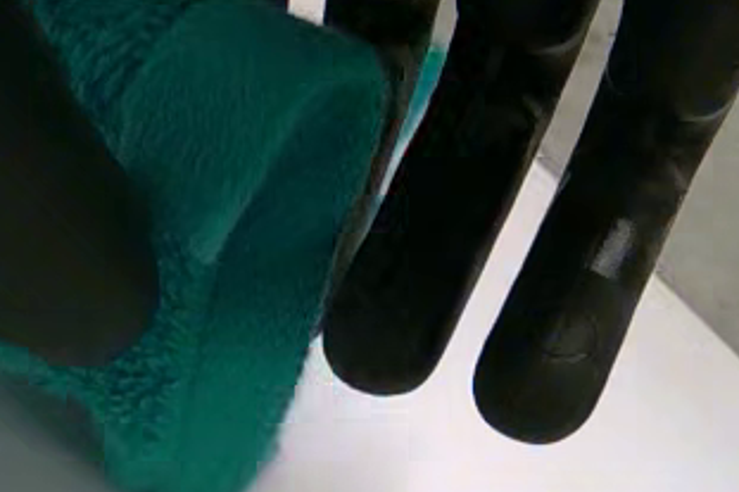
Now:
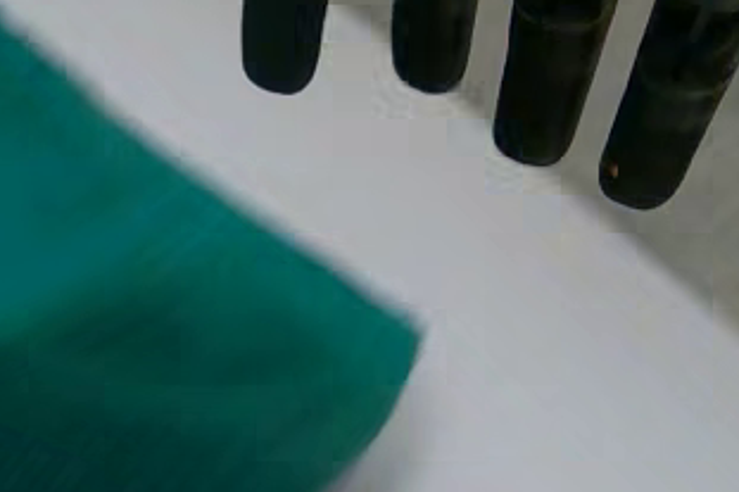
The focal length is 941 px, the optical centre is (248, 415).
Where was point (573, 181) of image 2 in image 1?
[682, 282]
